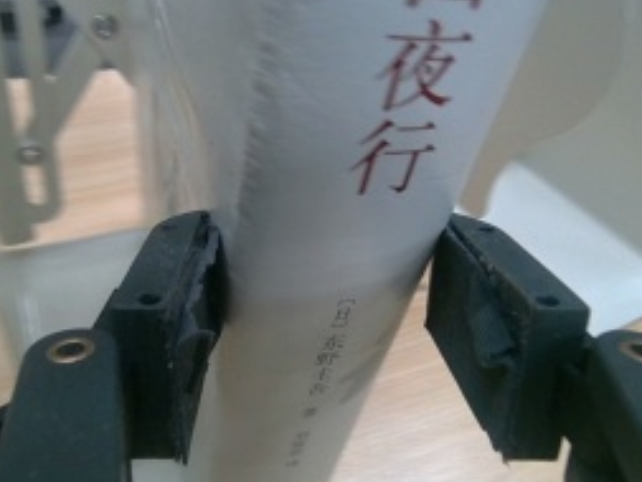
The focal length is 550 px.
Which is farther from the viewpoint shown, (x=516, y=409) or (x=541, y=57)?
(x=541, y=57)

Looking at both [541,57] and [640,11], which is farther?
[640,11]

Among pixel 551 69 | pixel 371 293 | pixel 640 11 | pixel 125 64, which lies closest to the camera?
pixel 371 293

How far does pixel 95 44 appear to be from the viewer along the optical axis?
19.9 cm

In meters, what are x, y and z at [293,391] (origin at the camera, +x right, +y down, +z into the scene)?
(-0.005, 0.028, 0.104)

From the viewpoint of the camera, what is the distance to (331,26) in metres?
0.063

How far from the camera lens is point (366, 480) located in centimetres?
19.9

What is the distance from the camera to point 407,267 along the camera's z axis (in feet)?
0.307

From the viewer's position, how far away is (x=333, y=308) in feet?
0.299

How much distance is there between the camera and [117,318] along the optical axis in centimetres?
7.0

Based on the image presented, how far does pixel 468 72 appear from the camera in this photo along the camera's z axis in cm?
7.1

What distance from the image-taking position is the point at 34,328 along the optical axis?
0.210 meters

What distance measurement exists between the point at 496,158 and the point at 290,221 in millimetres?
209

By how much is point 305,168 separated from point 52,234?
0.216m

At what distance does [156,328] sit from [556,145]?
12.88 inches

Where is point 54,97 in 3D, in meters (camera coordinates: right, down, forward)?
(-0.104, -0.056, 0.204)

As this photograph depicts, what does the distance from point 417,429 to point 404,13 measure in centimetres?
18.5

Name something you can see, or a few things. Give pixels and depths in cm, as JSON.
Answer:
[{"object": "book", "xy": [348, 237], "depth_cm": 8.3}]
